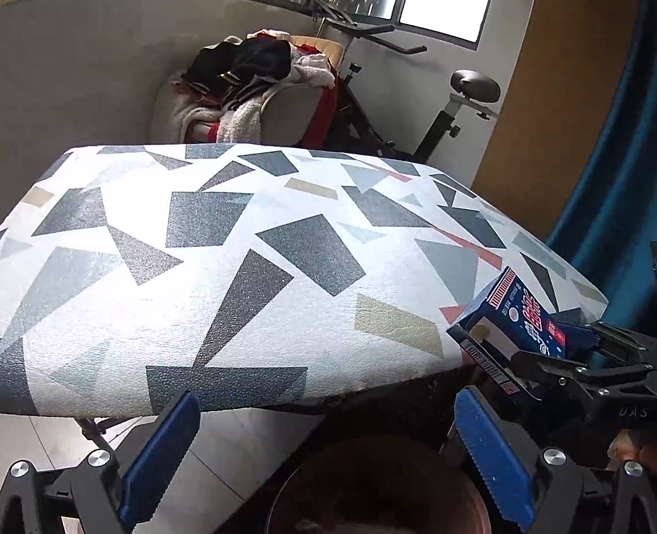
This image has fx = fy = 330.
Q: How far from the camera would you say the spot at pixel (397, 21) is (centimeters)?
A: 139.6 cm
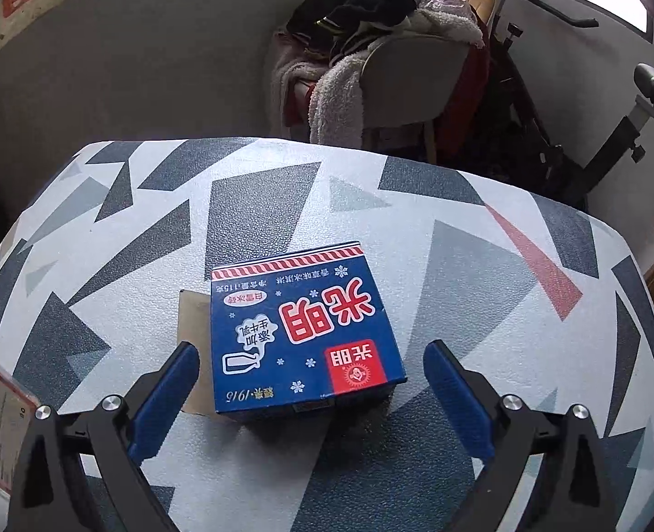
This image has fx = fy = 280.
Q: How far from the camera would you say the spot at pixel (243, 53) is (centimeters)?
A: 74.1 cm
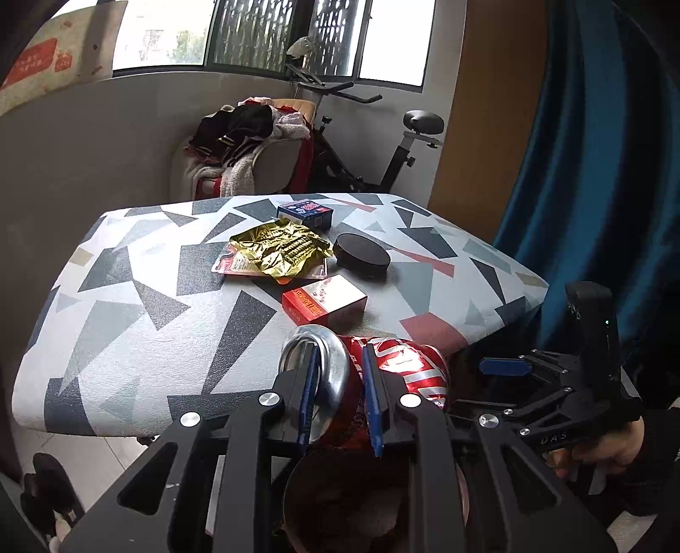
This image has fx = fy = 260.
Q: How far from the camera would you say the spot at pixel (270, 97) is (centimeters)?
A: 133.3 cm
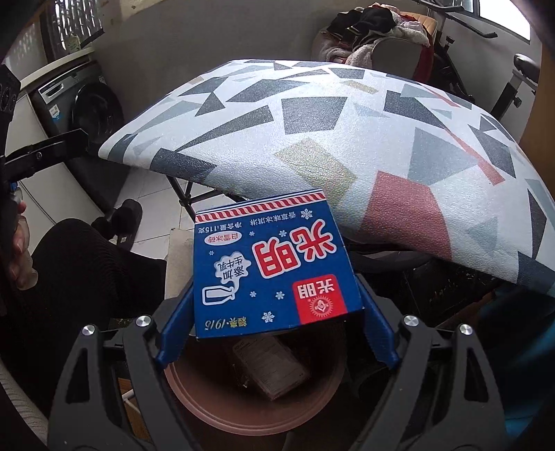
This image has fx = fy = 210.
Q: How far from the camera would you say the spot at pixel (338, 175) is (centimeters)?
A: 18.5 cm
